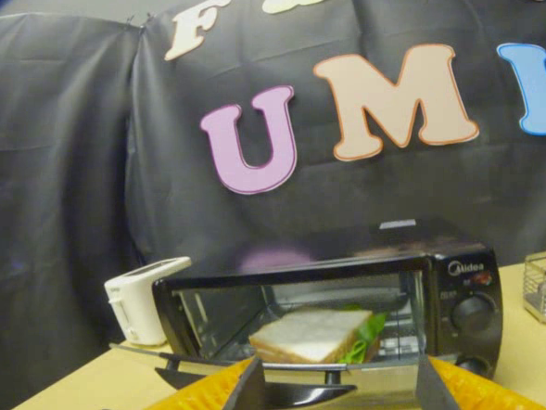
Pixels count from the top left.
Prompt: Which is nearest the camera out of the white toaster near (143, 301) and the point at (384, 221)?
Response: the white toaster near (143, 301)

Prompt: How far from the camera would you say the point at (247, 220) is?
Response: 0.828 m

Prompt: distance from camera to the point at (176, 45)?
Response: 0.926 m

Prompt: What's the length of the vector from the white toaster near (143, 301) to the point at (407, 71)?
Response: 0.816 m

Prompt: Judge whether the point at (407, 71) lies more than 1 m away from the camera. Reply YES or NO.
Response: NO

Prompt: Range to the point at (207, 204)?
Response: 0.873 m

